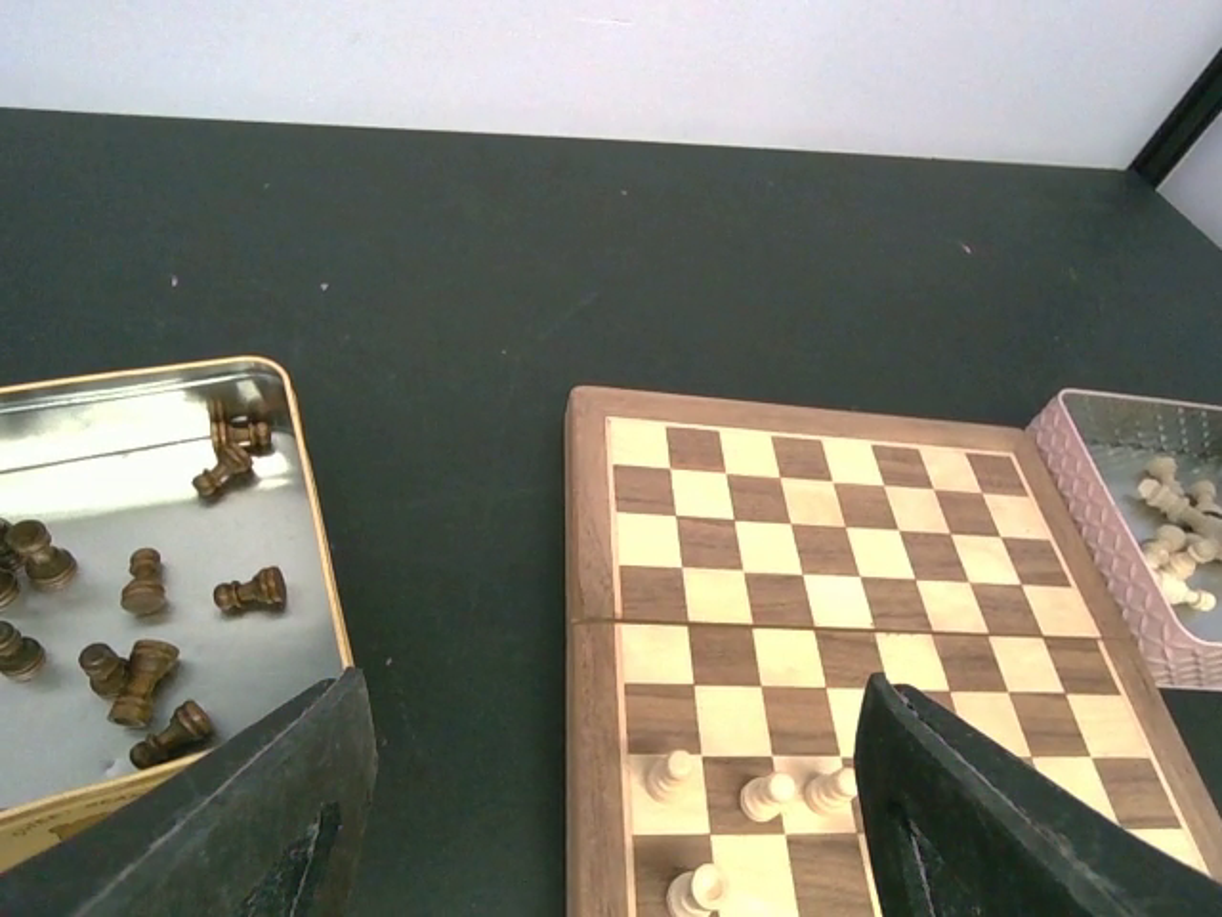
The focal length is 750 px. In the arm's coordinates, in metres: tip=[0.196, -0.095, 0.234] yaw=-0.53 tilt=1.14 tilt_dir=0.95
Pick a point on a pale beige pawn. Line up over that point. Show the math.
Pale beige pawn: pixel (697, 883)
Spot straight below the gripper: below the image
Error right in the image ≈ 0.061 m
Error up in the image ≈ 0.013 m
Image right, in the arm's axes = (cos(yaw), sin(yaw)) = (cos(-0.53), sin(-0.53)) = (0.863, -0.506)
Image up, in the arm's axes = (-sin(yaw), cos(yaw)) = (0.506, 0.863)
Move = error right × image right + error up × image up = 0.061 × (0.863, -0.506) + 0.013 × (0.506, 0.863) = (0.059, -0.020) m
Target = tip + move = (0.196, -0.095) + (0.059, -0.020) = (0.255, -0.115) m
Length of the move = √(0.059² + (-0.020)²) = 0.062 m
Lined up before moving (within 0.02 m)? 0.062 ≥ 0.02, so no
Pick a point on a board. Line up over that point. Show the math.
Board: pixel (770, 554)
Spot straight below the gripper: below the image
Error right in the image ≈ 0.113 m
Error up in the image ≈ 0.165 m
Image right, in the arm's axes = (cos(yaw), sin(yaw)) = (cos(-0.53), sin(-0.53)) = (0.863, -0.506)
Image up, in the arm's axes = (-sin(yaw), cos(yaw)) = (0.506, 0.863)
Move = error right × image right + error up × image up = 0.113 × (0.863, -0.506) + 0.165 × (0.506, 0.863) = (0.181, 0.085) m
Target = tip + move = (0.196, -0.095) + (0.181, 0.085) = (0.377, -0.010) m
Length of the move = √(0.181² + 0.085²) = 0.200 m
Lined up before moving (within 0.02 m)? 0.200 ≥ 0.02, so no
